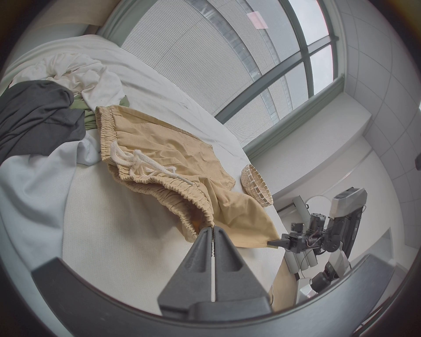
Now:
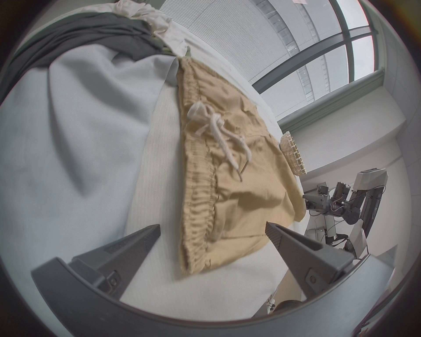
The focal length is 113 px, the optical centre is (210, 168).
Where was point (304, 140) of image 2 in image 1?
[273, 160]
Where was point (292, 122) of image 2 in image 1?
[258, 145]
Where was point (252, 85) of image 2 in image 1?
[215, 116]
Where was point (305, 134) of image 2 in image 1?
[272, 154]
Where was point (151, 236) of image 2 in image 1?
on the gripper
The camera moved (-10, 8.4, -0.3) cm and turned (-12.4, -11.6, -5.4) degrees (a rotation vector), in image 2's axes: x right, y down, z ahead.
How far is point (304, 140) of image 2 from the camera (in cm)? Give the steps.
In image 1: (273, 160)
Lens distortion: too large to triangulate
Depth ≈ 153.3 cm
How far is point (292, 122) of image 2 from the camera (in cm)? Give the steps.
In image 1: (258, 145)
Lens distortion: too large to triangulate
Depth ≈ 146.6 cm
